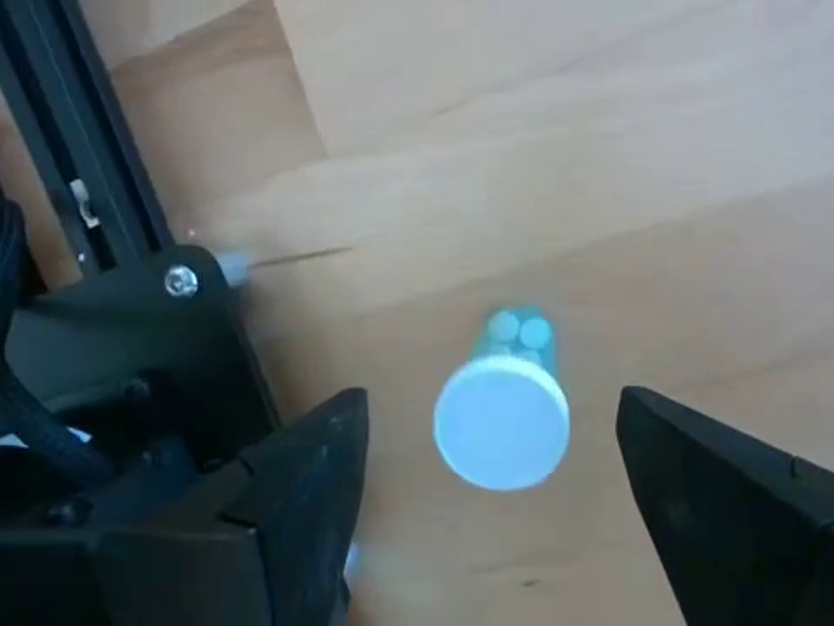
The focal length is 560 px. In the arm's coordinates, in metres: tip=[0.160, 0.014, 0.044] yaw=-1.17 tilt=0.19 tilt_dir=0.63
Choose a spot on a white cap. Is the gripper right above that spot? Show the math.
White cap: at (503, 418)
Where the gripper would land: (487, 416)
Error right in the image ≈ 0.003 m
Error up in the image ≈ 0.000 m
Image right, in the arm's axes = (cos(yaw), sin(yaw)) = (cos(-1.17), sin(-1.17)) = (0.390, -0.921)
Image up, in the arm's axes = (-sin(yaw), cos(yaw)) = (0.921, 0.390)
Move = error right * image right + error up * image up = 0.003 * (0.390, -0.921) + 0.000 * (0.921, 0.390) = (0.001, -0.003) m
Goal = tip + move = (0.160, 0.014) + (0.001, -0.003) = (0.161, 0.011) m
Length of the move = sqrt(0.001^2 + (-0.003)^2) = 0.003 m
Lined up (within 0.02 m)? 0.003 < 0.02, so yes
